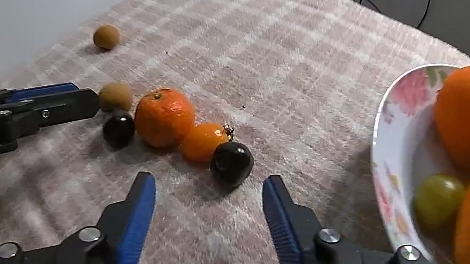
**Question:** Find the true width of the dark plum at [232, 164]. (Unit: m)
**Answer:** 0.023

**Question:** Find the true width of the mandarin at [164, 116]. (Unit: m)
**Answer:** 0.037

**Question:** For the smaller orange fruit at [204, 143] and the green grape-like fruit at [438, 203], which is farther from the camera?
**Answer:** smaller orange fruit

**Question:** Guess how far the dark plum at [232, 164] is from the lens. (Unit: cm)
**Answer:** 15.1

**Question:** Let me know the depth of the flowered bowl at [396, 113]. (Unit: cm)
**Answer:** 14.4

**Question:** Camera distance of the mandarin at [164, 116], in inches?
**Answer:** 6.8

